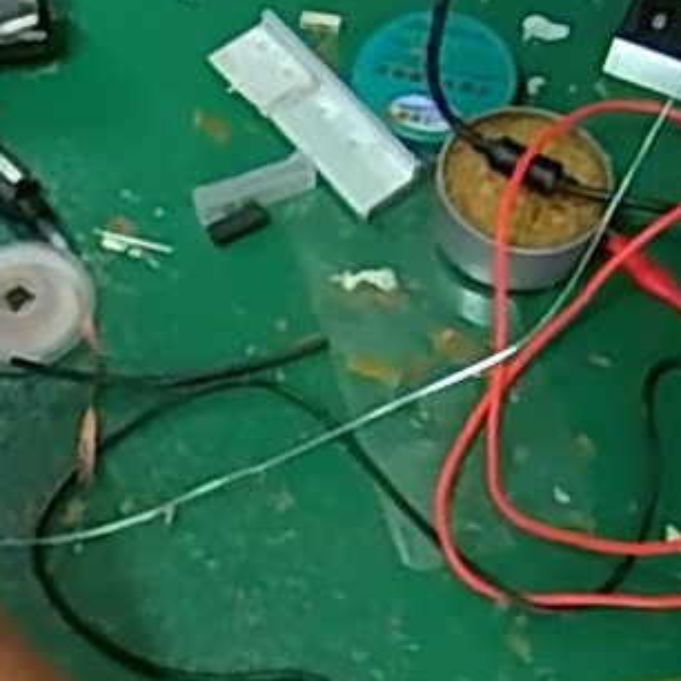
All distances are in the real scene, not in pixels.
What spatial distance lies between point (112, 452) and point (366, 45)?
19.3cm

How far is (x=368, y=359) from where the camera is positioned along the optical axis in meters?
0.53

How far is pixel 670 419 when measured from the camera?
52.1cm

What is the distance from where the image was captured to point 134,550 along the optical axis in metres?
0.50

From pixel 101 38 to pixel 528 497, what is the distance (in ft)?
0.87

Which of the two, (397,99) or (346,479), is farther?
(397,99)

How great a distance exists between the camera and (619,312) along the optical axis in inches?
21.24

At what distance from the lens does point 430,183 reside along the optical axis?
0.56m

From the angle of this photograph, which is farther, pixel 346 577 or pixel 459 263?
pixel 459 263

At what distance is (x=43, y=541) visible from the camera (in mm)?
499

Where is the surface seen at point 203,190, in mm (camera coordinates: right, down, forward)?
(-52, -57, 556)

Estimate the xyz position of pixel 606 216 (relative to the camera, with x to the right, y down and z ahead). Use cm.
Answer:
(9.6, -4.5, 52.7)

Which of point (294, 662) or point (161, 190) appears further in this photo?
point (161, 190)

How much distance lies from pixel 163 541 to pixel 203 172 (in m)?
0.15

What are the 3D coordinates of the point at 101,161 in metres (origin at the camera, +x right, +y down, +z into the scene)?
(-0.095, -0.071, 0.576)

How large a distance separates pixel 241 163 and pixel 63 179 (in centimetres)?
7.0

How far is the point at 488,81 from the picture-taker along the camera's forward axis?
0.58 meters

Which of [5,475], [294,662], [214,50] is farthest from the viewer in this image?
[214,50]

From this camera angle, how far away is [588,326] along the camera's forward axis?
0.54m

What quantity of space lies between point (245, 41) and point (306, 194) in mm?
71

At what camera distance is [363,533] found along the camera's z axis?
503 mm

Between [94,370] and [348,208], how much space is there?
0.376ft

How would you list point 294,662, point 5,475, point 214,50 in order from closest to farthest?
point 294,662, point 5,475, point 214,50
